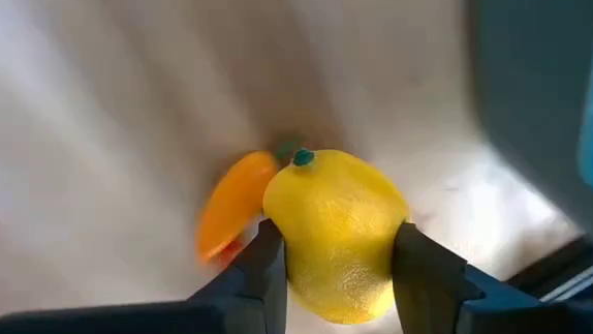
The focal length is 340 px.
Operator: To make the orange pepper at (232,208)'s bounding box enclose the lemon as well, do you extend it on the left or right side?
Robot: Right.
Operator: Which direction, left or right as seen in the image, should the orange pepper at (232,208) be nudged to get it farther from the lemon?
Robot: Left.
